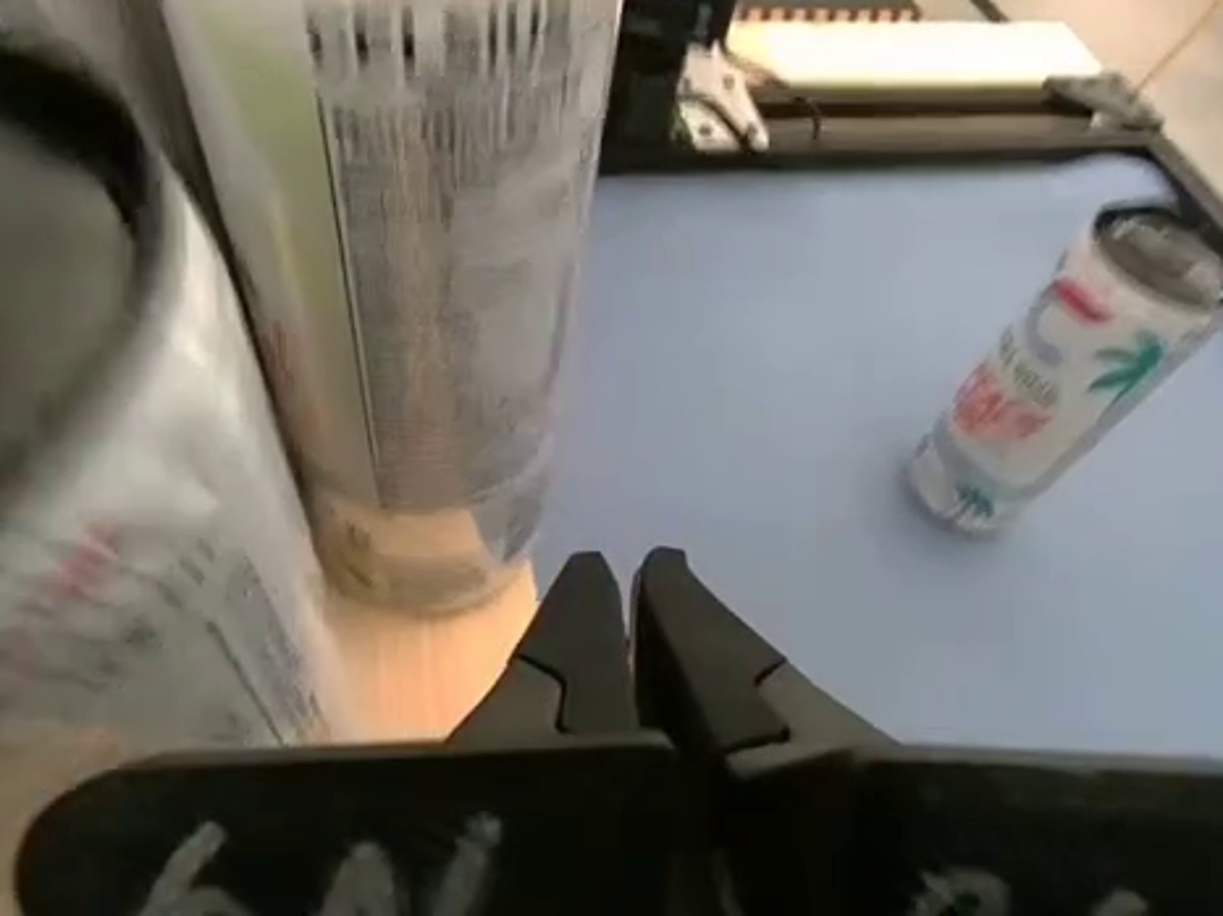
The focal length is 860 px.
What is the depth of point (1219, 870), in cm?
3.7
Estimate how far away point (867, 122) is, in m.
0.60
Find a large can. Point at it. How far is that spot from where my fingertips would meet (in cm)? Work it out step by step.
Where the fingertips would meet: at (630, 594), depth: about 10.9 cm
Large can: at (1124, 313), depth: about 29.1 cm
Ahead = object depth - fingertip depth = 29.1 - 10.9 = 18.2 cm
Right of the fingertips: about 18.8 cm
Down from the fingertips: about -6.5 cm
Straight-line distance = sqrt(ahead^2 + right^2 + down^2) = sqrt(18.2^2 + 18.8^2 + (-6.5)^2) = 27.0 cm
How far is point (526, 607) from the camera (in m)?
0.20
